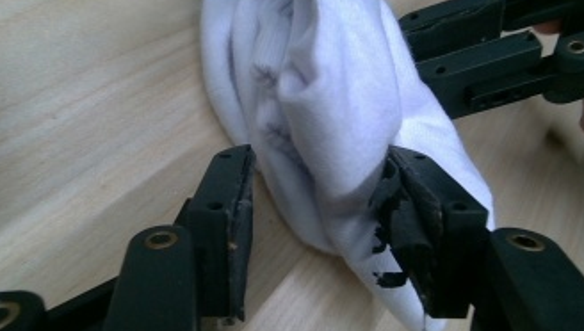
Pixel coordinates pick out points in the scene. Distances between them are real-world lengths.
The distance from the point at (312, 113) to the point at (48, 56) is seventy-five millimetres.
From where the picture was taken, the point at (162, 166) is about one hundred seven millimetres away.
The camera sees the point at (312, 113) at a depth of seventy-eight millimetres.
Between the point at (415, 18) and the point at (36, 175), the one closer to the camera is the point at (36, 175).
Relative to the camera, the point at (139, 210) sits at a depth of one hundred millimetres.
